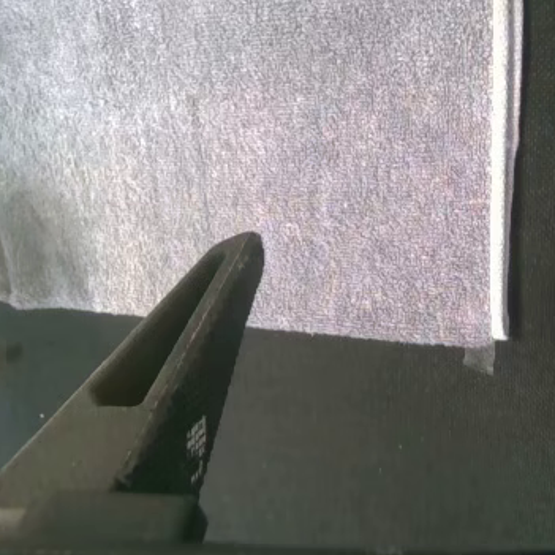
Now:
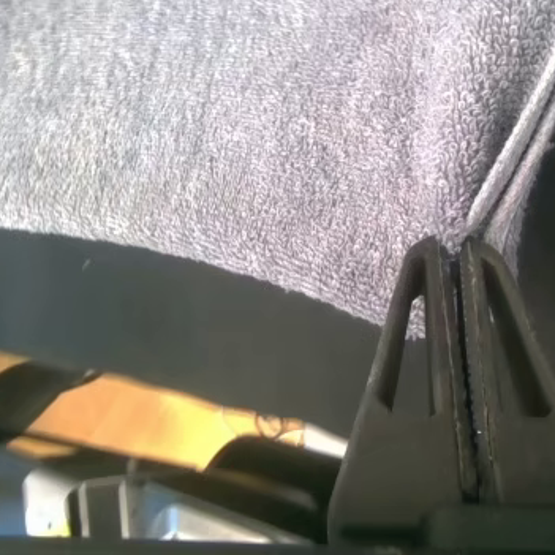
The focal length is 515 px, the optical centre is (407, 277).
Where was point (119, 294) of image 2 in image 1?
hidden
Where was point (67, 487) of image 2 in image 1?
out of view
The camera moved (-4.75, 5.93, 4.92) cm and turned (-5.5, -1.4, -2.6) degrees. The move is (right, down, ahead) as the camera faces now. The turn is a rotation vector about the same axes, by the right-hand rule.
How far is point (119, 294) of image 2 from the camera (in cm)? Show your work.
Same point in image 1: hidden, so can't triangulate
Depth by eye ≈ 32.1 cm
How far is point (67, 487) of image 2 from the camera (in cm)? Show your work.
Same point in image 1: out of view, so can't triangulate
Depth by eye ≈ 39.5 cm
